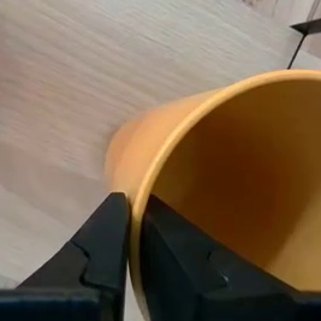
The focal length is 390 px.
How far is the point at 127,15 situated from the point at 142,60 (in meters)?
0.027

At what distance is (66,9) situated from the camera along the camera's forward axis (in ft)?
0.685

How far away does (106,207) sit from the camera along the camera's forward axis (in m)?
0.094

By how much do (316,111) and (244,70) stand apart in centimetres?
12.0

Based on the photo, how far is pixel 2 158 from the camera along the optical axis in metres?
0.212

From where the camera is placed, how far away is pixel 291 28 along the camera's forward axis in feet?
0.786

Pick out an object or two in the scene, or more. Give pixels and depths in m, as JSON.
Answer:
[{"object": "amber-brown cup", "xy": [292, 190], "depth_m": 0.151}, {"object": "shelf", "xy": [64, 58], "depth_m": 0.213}]

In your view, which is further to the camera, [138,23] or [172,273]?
[138,23]

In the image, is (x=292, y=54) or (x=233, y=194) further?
(x=292, y=54)

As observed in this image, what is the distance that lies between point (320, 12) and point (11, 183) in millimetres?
239

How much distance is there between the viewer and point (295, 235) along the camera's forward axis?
0.491 feet

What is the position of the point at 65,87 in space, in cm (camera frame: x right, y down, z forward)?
(-5.4, -4.2, 21.5)

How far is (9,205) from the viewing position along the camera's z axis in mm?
217

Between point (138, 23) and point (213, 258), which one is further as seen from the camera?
point (138, 23)

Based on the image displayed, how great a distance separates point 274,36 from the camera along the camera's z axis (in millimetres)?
236

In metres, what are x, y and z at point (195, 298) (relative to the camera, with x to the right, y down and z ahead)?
(0.005, 0.022, 0.063)

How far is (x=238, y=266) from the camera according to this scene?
0.227 feet

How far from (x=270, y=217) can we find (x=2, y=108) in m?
0.148
